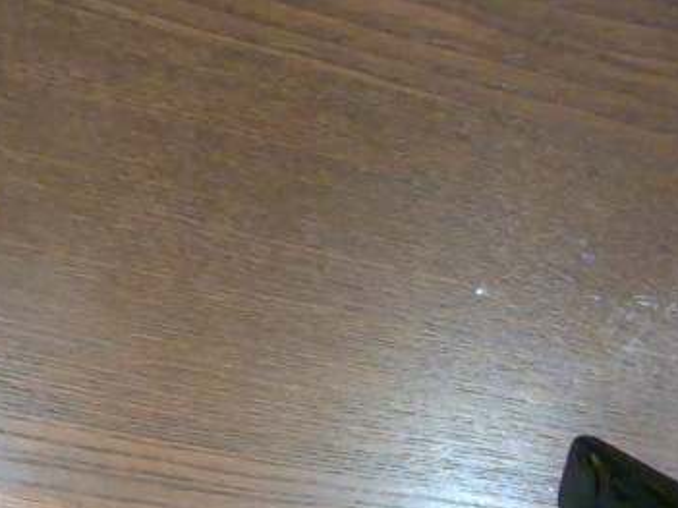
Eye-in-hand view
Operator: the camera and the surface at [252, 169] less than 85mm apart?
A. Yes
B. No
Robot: B
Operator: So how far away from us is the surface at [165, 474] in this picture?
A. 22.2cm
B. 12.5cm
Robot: A
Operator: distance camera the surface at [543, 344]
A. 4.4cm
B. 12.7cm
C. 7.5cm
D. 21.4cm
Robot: D
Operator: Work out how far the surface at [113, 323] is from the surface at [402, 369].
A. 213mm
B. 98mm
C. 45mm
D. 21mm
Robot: B
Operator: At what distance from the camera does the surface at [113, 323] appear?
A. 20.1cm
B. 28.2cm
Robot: A
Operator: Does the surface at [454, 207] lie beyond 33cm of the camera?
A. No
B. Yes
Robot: A
